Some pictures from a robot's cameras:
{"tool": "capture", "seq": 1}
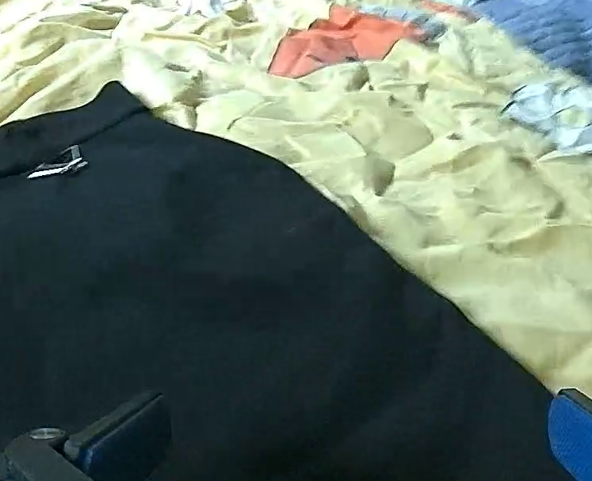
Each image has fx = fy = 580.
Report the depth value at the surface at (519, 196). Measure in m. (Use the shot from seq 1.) Approximately 0.302 metres.
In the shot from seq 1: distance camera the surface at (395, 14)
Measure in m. Depth: 0.509 metres.
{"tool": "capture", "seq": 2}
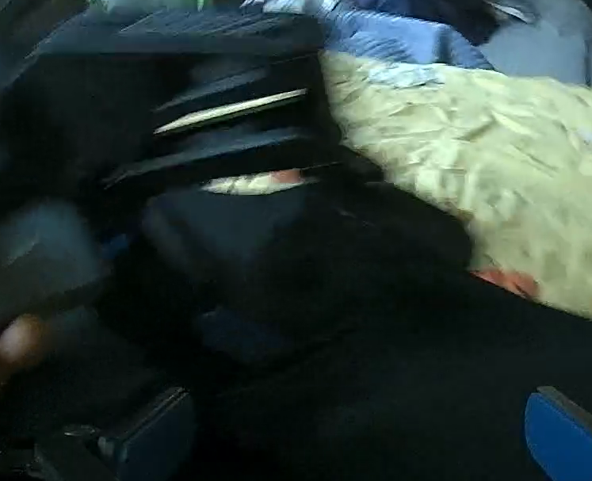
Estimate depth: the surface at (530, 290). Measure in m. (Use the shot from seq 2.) The depth is 0.280 metres.
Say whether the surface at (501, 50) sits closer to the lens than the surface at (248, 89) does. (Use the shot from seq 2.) no
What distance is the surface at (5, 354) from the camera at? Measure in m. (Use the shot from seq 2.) I'd say 0.157 metres.
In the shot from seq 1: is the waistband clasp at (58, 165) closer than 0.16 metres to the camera no
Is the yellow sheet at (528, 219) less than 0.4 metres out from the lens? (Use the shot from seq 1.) yes
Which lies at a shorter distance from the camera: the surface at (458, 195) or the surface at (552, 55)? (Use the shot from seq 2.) The surface at (458, 195), it seems.
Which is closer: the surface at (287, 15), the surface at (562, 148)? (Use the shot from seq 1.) the surface at (562, 148)
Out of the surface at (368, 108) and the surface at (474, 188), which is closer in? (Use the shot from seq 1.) The surface at (474, 188), it seems.
